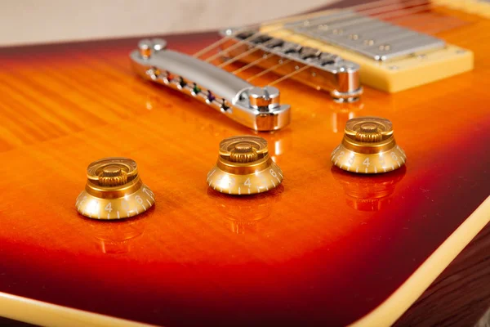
Input: Can u tell how long the chrome pickup cover at (366, 35) is
Output: It's 6.7 centimeters long.
Input: How wide should I open the fingers to get around the gold control knob at (113, 190)?
Output: I'd put it at 2.2 centimeters.
